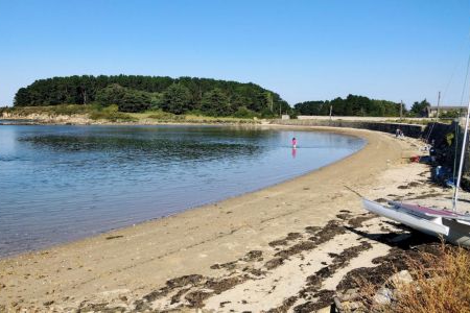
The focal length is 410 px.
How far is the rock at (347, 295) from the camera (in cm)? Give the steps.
Endpoints: (339, 298), (358, 290)
Physical size ≈ 39.6 cm
Size in the image = sqrt((358 - 339)^2 + (298 - 290)^2) = 21 px
Depth = focal length * physical size / size in the image = 410 * 39.6 / 21 = 773.1 cm
